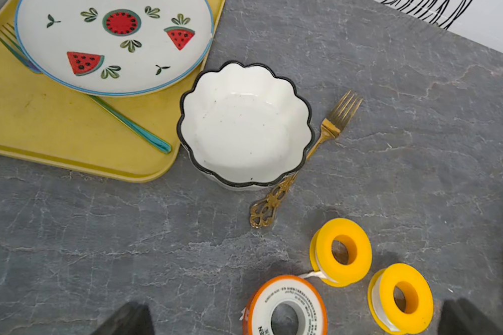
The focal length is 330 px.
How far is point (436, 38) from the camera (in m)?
0.572
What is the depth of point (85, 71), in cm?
36.0
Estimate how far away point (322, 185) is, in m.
0.383
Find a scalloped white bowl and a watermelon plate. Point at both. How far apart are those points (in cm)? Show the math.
Scalloped white bowl: at (243, 128), depth ≈ 38.0 cm
Watermelon plate: at (114, 25), depth ≈ 39.9 cm
Offset across the image ≈ 19.4 cm
Depth offset = 39.9 - 38.0 = 1.9 cm
Distance = sqrt(offset across the image^2 + depth offset^2) = sqrt(19.4^2 + 1.9^2) = 19.5 cm
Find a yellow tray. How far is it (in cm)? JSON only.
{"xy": [26, 123], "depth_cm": 32.7}
